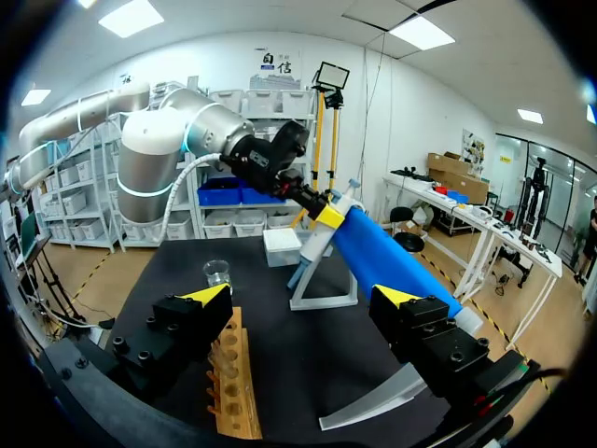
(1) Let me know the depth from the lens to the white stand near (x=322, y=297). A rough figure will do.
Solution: Estimated at 47 cm.
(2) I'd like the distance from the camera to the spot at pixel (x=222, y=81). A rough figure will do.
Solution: The depth is 174 cm.
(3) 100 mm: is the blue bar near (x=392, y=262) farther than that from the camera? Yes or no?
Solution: yes
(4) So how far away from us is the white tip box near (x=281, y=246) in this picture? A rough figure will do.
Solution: 57 cm from the camera.
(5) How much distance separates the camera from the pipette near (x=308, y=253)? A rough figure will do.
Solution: 32 cm or so.
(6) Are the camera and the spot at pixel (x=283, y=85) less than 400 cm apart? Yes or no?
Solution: yes
